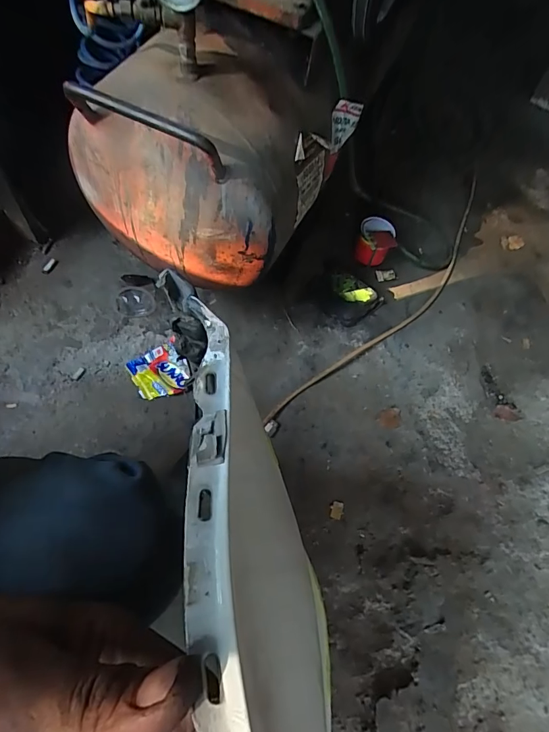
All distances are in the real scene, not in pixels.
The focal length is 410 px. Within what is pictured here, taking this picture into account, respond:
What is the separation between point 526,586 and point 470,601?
0.092 m

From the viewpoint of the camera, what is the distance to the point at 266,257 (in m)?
0.528

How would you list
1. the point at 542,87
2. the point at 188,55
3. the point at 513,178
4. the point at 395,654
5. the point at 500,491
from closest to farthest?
the point at 188,55
the point at 395,654
the point at 500,491
the point at 513,178
the point at 542,87

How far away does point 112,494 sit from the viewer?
0.229 m

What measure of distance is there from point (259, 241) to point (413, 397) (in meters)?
0.420

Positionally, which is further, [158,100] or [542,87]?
[542,87]

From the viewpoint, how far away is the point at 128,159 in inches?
17.33

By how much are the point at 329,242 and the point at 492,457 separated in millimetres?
484

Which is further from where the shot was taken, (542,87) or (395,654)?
(542,87)

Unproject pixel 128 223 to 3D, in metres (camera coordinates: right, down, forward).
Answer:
(-0.185, -0.181, 0.520)

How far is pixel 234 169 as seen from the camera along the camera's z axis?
42.9 centimetres

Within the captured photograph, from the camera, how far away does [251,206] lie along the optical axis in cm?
46.1

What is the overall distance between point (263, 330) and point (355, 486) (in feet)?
1.105

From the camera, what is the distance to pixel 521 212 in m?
1.006

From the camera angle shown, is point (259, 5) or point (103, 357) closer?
point (259, 5)

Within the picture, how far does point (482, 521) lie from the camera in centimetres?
63.9

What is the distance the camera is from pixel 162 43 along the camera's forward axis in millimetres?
444

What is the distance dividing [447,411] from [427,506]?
6.99 inches

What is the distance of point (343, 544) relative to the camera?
623 mm

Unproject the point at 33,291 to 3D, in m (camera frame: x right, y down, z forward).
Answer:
(-0.443, -0.137, 0.752)

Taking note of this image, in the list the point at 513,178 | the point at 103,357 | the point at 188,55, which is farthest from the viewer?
the point at 513,178

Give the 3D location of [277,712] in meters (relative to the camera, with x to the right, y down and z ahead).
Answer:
(0.002, 0.259, 0.305)

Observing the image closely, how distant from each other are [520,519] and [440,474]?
132mm
